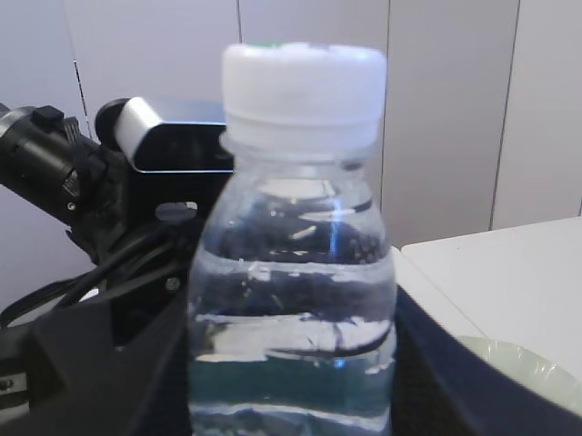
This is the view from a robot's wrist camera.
How much more depth does the spot at pixel x=412, y=133 have than the spot at pixel x=447, y=290? Use m. Number only.

0.62

How much more depth does the spot at pixel x=487, y=115 have than the spot at pixel x=246, y=32? Use m. Number only.

0.28

How much more depth does the spot at pixel x=417, y=147 have than the spot at pixel x=23, y=84? Use m. Number only.

0.34

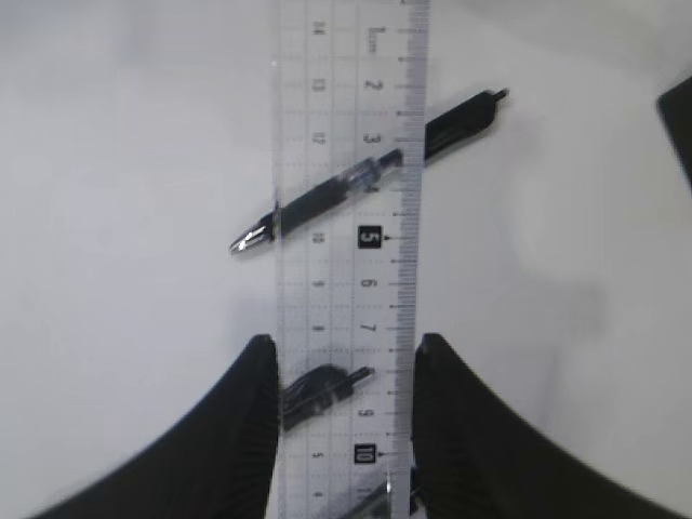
How much more depth does the spot at pixel x=274, y=274 have than the spot at pixel x=333, y=54? Use m. Number only.

0.12

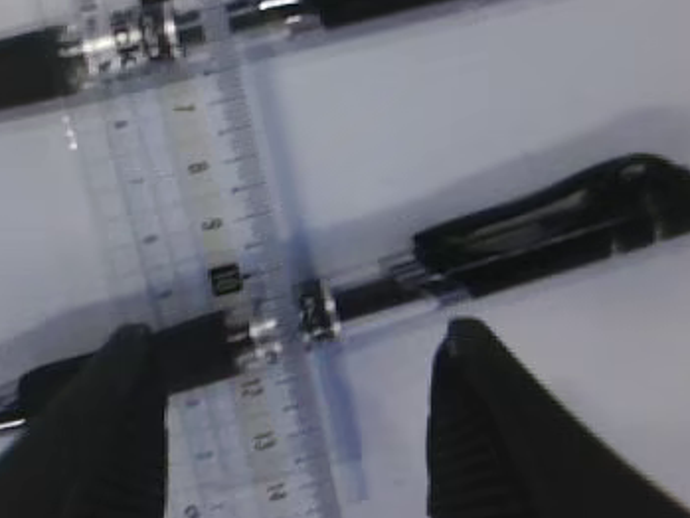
How much more depth does the spot at pixel x=129, y=309 have than the spot at pixel x=97, y=463? Use m. Number only.

0.09

